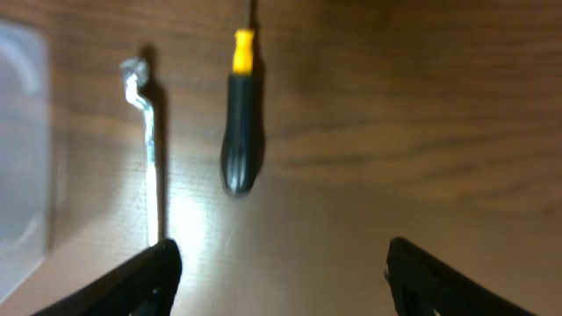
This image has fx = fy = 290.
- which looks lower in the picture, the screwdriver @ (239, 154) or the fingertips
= the fingertips
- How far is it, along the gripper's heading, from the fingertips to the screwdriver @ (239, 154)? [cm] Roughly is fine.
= 9
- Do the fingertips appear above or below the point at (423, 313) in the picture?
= above
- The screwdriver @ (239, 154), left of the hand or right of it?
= left
